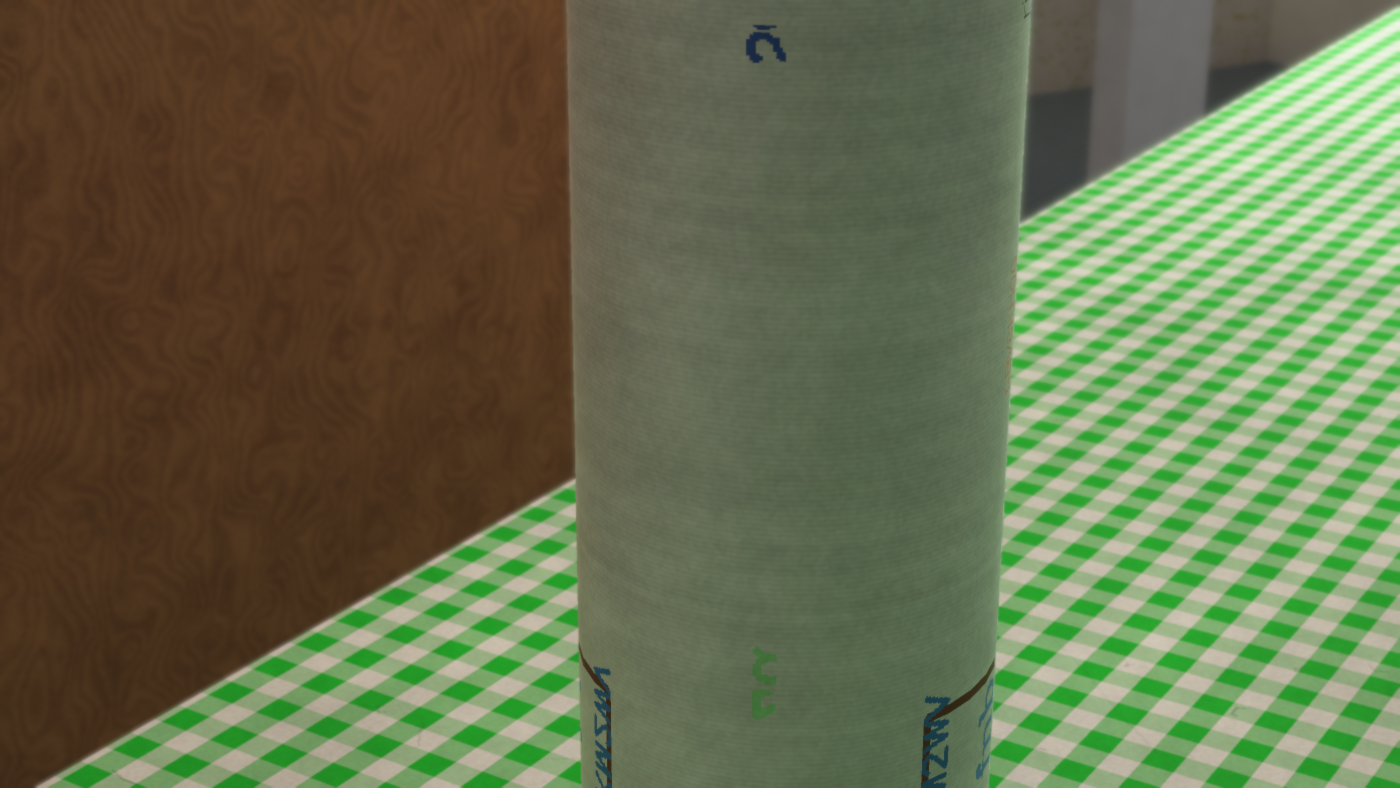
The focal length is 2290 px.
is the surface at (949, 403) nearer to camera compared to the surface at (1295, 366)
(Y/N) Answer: Y
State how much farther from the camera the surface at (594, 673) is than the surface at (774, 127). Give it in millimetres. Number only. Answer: 41
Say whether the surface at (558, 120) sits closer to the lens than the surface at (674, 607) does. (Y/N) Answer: N
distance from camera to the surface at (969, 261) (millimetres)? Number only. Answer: 254
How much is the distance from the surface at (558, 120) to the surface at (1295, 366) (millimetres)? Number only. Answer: 352
